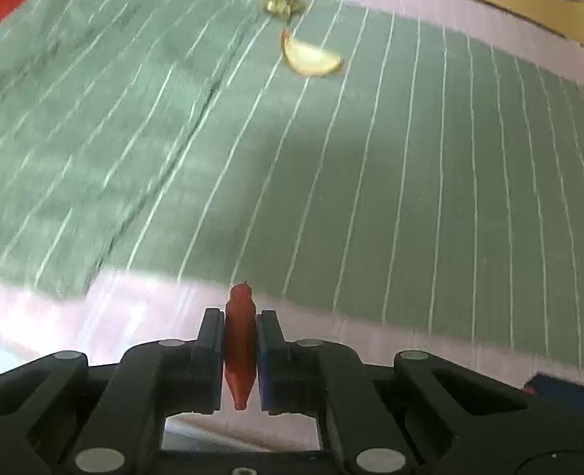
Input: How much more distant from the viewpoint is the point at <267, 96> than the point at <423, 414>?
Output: ~285 mm
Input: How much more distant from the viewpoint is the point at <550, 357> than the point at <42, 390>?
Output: ~201 mm
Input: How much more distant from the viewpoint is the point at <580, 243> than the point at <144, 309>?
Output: ~78 mm
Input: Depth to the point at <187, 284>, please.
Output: ~268 mm
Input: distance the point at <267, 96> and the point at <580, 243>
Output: ~278 mm
